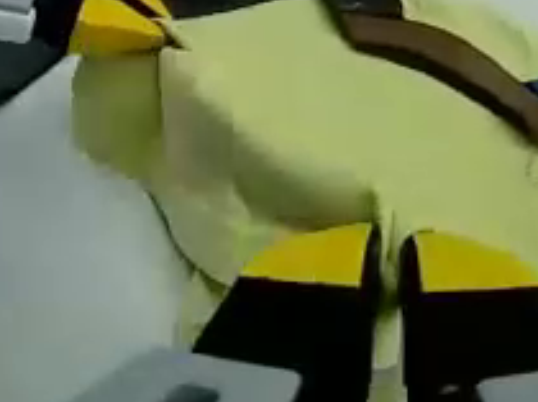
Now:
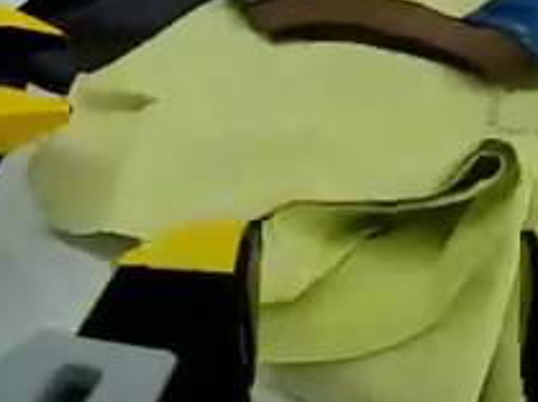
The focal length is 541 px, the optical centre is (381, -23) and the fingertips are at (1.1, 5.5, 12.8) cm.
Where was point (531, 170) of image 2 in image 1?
out of view
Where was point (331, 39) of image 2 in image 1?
[404, 64]
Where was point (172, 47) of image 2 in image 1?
[257, 23]
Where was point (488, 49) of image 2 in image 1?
out of view
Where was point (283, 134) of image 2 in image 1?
[345, 129]
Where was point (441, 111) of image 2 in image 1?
[484, 152]
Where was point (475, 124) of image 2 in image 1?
[509, 171]
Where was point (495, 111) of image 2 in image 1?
[529, 165]
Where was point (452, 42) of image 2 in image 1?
[512, 100]
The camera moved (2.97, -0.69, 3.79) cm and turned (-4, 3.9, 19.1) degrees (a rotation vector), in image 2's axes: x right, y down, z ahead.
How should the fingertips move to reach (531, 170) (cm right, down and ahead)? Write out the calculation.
Match in image 1: out of view, so can't triangulate
Depth by eye ≈ 17.8 cm
Right of the camera ≈ 5.3 cm
Down from the camera ≈ 6.8 cm
Offset = (right, down, depth) − fingertips = (5.3, 6.8, 17.8) − (1.1, 5.5, 12.8) = (4.2, 1.3, 5.0) cm
Between the fingers? no
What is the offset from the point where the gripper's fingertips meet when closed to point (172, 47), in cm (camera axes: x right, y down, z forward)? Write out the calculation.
Match in image 1: (257, 23)
Lens distortion: too large to triangulate
Depth by eye ≈ 29.0 cm
Right of the camera ≈ -11.8 cm
Down from the camera ≈ 4.0 cm
Offset = (right, down, depth) − fingertips = (-11.8, 4.0, 29.0) − (1.1, 5.5, 12.8) = (-12.9, -1.5, 16.2) cm
Between the fingers? no
